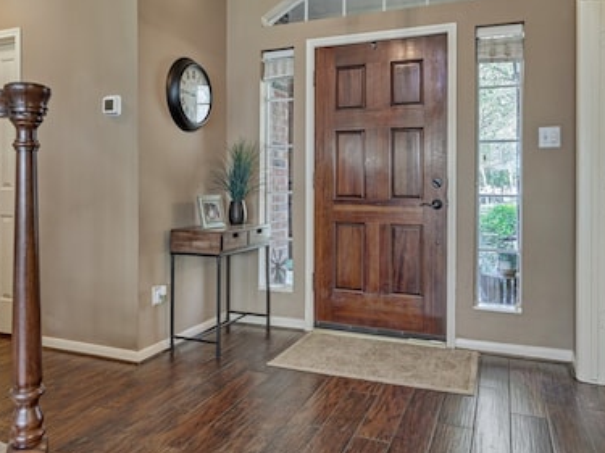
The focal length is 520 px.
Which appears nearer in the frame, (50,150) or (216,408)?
(216,408)

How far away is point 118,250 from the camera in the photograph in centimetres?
317

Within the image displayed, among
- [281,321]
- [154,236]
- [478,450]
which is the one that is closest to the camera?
[478,450]

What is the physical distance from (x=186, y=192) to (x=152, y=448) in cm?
185

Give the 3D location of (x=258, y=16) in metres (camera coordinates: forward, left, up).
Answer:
(3.85, 0.34, 1.62)

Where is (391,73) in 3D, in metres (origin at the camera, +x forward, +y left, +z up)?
(3.57, -0.61, 1.07)

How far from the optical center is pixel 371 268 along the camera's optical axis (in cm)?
374

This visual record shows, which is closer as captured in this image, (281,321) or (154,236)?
(154,236)

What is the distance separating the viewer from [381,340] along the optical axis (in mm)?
3625

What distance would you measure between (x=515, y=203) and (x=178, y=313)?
2.33 meters

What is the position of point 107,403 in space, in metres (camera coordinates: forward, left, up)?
(2.58, 0.97, -0.87)

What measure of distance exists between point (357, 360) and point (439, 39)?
2157 millimetres

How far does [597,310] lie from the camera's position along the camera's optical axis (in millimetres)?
2940

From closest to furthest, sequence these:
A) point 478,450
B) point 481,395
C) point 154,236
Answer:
point 478,450 → point 481,395 → point 154,236

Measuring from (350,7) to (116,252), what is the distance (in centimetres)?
236

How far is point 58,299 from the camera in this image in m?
3.38

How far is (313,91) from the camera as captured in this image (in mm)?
3759

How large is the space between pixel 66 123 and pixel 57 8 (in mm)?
770

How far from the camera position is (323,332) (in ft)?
12.5

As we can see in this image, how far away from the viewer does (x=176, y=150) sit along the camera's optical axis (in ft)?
11.3

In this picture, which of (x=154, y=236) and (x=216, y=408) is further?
(x=154, y=236)

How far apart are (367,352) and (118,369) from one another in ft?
5.01

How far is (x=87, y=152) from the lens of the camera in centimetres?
323
